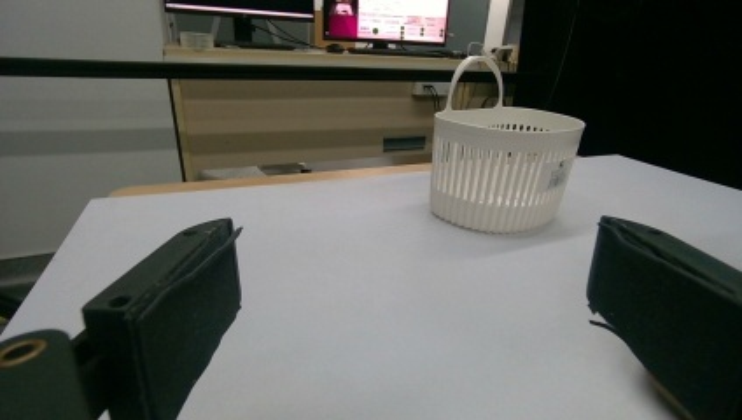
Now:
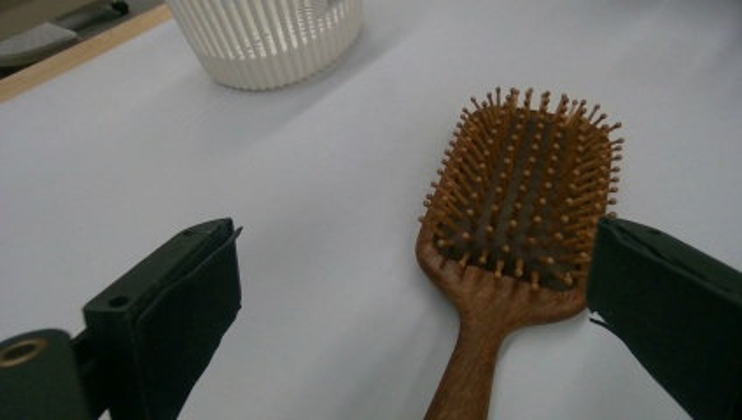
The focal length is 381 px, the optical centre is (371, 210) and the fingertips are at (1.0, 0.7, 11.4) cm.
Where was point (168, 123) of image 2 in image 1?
[395, 227]
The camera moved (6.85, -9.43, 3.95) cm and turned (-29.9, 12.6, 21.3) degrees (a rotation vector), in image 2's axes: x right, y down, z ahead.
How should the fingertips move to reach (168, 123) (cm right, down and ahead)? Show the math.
Match in image 1: (395, 227)
Lens distortion: small
Without the rotation = (395, 227) rotated by (29.9, -12.6, -21.3) degrees = (272, 22)
Shift in x = 272 - 168 = 104 px
Pixels from centre = 272 - 371 = -99 px
Depth = (focal length * move right - pixels from centre * move ahead) / shift = (381 * 6.85 - (-99) * 3.95) / 104 = (2609.85 - (-391.05)) / 104 = 3000.9 / 104 = 28.9 cm
Right of the camera ~ -15.6 cm
Down from the camera ~ -6.6 cm
From the fingertips = (right, down, depth) - fingertips = (-15.6, -6.6, 28.9) - (1.0, 0.7, 11.4) = (-16.6, -7.3, 17.5) cm
Between the fingers? no
